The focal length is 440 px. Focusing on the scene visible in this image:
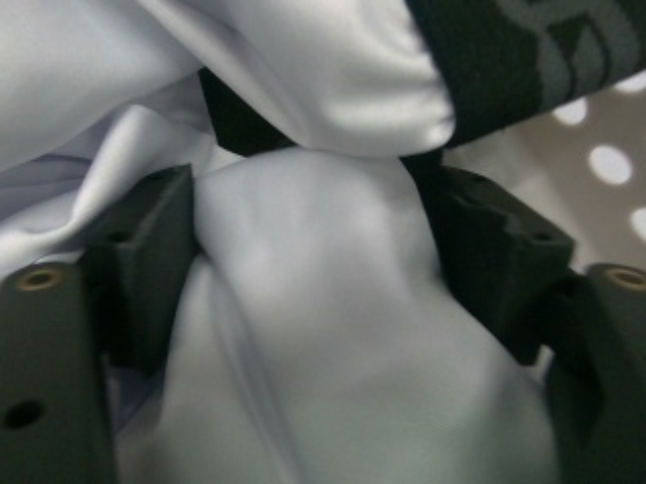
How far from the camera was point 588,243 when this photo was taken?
0.111 metres

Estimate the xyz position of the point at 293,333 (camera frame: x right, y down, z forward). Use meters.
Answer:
(-0.005, 0.016, 0.078)

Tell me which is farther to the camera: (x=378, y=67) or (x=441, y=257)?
(x=441, y=257)

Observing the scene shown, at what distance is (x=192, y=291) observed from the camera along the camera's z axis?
8.6cm

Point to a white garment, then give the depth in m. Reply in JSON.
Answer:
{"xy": [307, 333], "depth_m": 0.078}

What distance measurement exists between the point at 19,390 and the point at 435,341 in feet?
0.200

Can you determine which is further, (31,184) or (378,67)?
(31,184)

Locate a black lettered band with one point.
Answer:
(537,39)

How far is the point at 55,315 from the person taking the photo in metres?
0.057

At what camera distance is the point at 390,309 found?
0.260 feet

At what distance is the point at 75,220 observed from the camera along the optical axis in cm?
7.9

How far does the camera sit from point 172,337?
0.261ft

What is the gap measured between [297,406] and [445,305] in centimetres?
3.1

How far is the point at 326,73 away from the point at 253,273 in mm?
38

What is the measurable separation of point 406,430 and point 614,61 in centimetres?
6.8

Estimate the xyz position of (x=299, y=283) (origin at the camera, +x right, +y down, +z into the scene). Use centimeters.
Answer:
(-0.5, 0.8, 8.2)

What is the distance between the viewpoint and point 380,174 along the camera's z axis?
8.8cm

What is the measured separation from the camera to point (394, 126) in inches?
2.95
